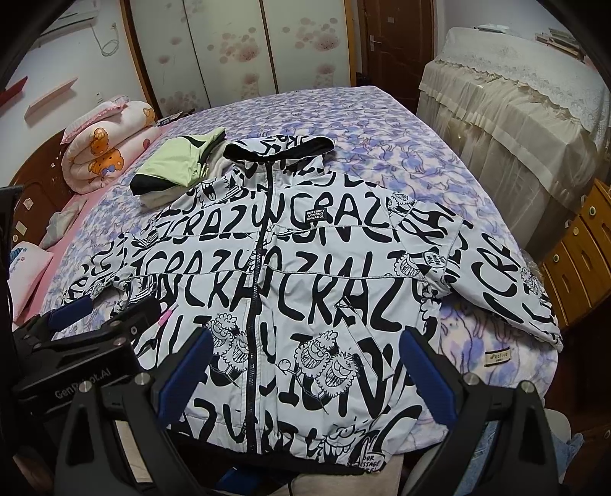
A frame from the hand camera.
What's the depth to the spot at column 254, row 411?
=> ~266 millimetres
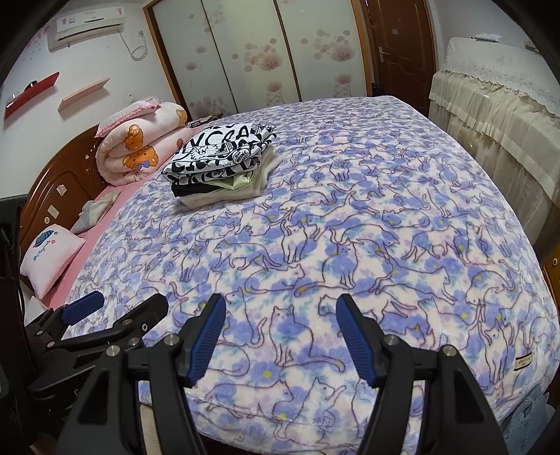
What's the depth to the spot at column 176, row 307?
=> ~386 millimetres
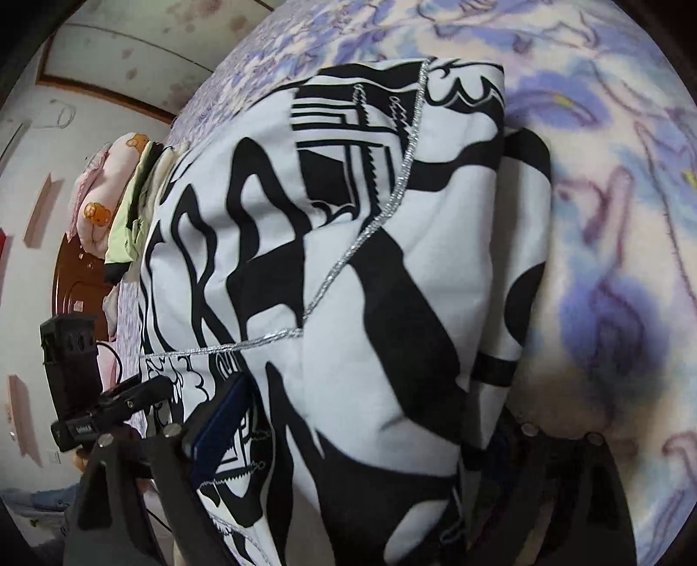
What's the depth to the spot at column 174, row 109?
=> ~1499 millimetres
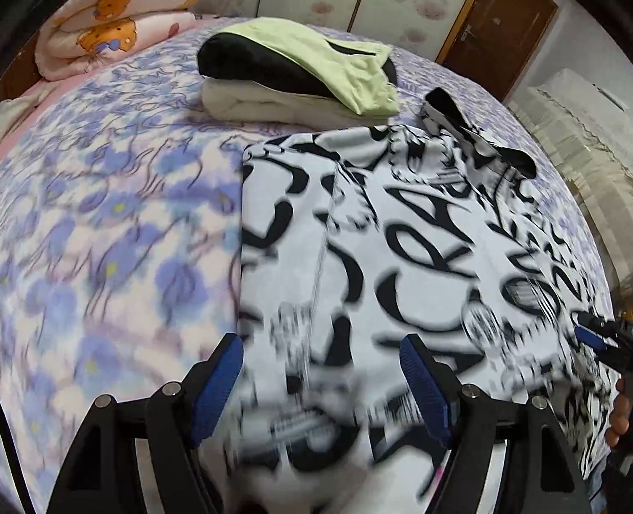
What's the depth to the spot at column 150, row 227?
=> ~188 millimetres
